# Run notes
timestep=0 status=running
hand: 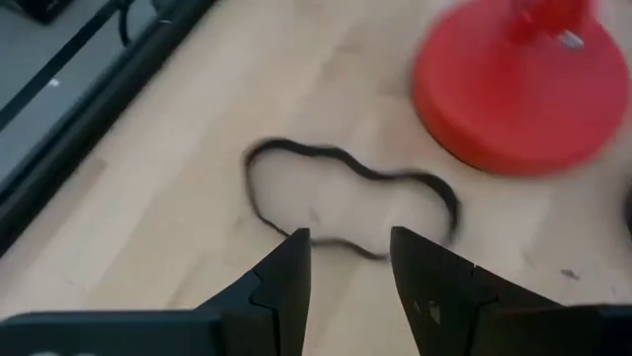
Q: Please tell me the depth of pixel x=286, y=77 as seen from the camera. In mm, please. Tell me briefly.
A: Roughly 247 millimetres from the viewpoint.
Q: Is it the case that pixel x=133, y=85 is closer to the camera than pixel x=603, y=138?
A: No
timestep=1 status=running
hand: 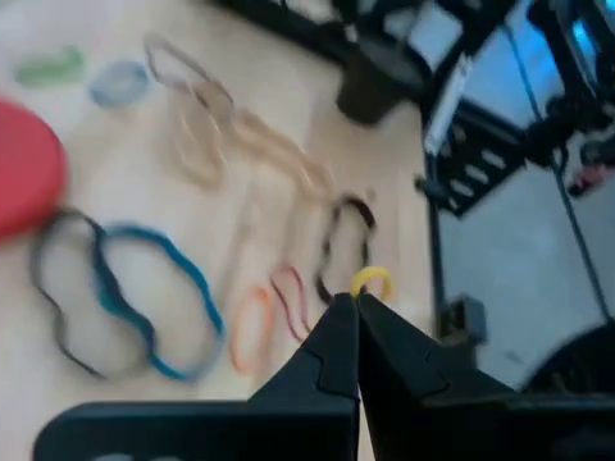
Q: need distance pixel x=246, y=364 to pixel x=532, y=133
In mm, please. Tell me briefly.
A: 653 millimetres or so.
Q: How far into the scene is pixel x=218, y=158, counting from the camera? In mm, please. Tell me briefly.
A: About 449 millimetres from the camera.
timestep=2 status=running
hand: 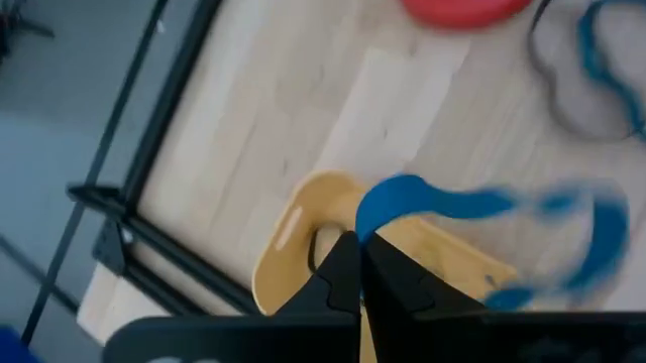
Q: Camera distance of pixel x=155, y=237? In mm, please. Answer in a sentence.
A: It's roughly 399 millimetres from the lens.
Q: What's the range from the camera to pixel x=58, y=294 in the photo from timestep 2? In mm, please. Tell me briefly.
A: 1583 millimetres or so.
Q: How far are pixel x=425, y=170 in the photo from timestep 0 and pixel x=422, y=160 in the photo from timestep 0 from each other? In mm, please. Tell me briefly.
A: Close to 8 millimetres.
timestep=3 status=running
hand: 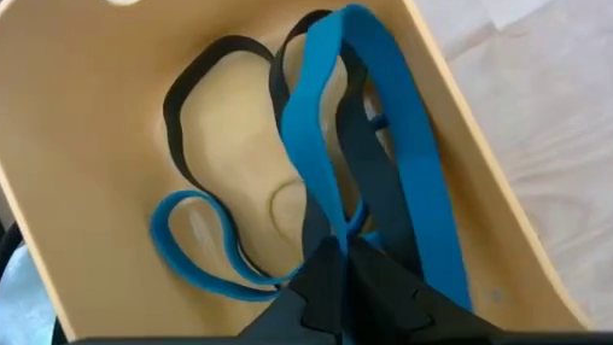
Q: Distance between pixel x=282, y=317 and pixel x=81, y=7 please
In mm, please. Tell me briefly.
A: About 127 millimetres.
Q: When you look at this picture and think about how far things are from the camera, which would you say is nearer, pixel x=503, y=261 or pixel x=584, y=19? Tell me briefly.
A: Closer: pixel x=503, y=261
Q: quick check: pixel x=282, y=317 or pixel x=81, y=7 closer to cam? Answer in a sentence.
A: It's pixel x=282, y=317.
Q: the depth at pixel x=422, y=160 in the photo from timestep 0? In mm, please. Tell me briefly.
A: 224 millimetres or so.
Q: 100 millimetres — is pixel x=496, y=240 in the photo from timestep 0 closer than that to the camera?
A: No
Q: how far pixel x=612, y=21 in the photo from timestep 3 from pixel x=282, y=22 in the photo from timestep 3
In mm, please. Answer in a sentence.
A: I'd say 141 millimetres.
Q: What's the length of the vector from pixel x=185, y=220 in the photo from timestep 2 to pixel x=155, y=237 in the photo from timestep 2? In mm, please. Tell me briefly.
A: roughly 40 millimetres
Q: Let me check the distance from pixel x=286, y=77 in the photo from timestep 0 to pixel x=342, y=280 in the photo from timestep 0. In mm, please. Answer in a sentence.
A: My estimate is 155 millimetres.
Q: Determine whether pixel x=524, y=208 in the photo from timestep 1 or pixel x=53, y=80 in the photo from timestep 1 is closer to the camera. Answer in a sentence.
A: It's pixel x=53, y=80 in the photo from timestep 1.
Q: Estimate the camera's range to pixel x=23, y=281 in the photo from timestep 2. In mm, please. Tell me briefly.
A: Approximately 1701 millimetres.
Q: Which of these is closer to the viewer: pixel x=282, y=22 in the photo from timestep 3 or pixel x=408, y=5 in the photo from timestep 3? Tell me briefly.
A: Pixel x=408, y=5 in the photo from timestep 3, it seems.
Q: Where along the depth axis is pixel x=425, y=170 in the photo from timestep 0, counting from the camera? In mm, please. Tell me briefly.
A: Estimated at 221 millimetres.
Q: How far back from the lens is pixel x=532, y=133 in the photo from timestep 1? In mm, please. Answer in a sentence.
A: That's 723 millimetres.
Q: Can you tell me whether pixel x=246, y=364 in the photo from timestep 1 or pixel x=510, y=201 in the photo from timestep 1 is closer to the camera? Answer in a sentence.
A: Pixel x=246, y=364 in the photo from timestep 1 is nearer the lens.
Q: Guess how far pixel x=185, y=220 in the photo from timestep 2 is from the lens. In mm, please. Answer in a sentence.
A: Its depth is about 406 millimetres.
